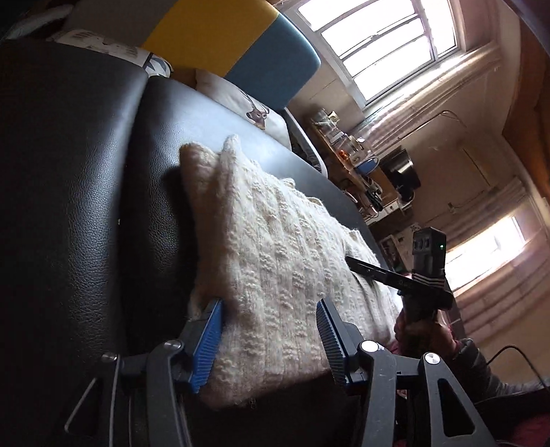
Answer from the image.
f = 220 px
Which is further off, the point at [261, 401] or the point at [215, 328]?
The point at [261, 401].
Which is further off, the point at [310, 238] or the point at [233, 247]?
The point at [310, 238].
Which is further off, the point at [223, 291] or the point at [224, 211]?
The point at [224, 211].
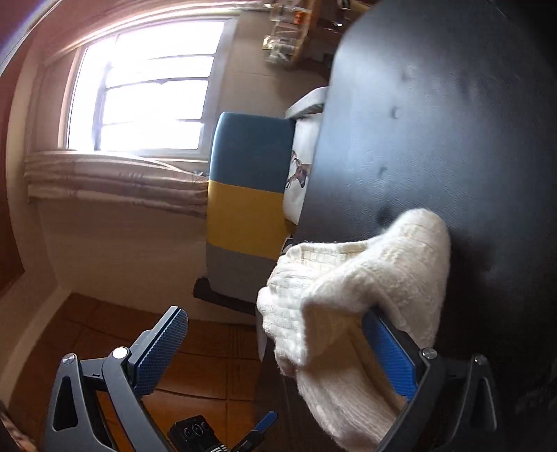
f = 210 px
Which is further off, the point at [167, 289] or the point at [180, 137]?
The point at [167, 289].
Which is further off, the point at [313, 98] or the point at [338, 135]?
The point at [313, 98].
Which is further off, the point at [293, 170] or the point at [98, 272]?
The point at [98, 272].
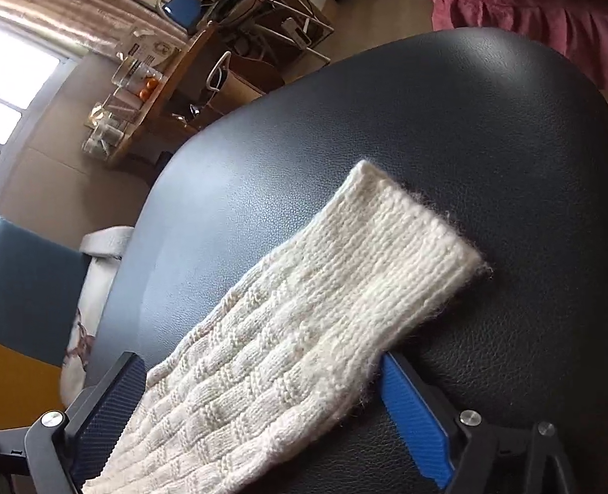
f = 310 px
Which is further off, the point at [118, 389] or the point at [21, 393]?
The point at [21, 393].
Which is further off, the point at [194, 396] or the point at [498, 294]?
The point at [194, 396].
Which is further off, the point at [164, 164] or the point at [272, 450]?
The point at [164, 164].
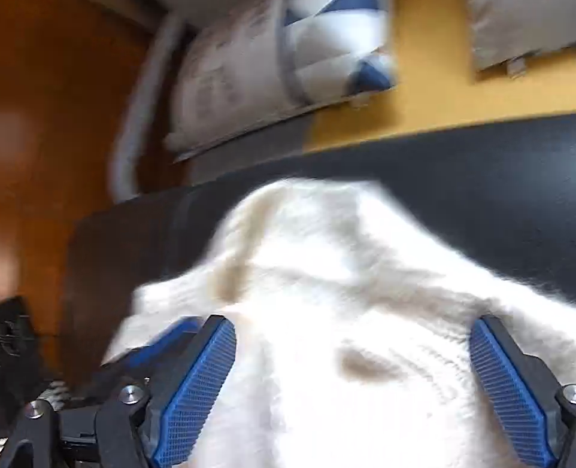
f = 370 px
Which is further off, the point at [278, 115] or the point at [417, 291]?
The point at [278, 115].
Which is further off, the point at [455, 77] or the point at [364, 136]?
The point at [364, 136].
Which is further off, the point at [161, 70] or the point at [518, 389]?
The point at [161, 70].
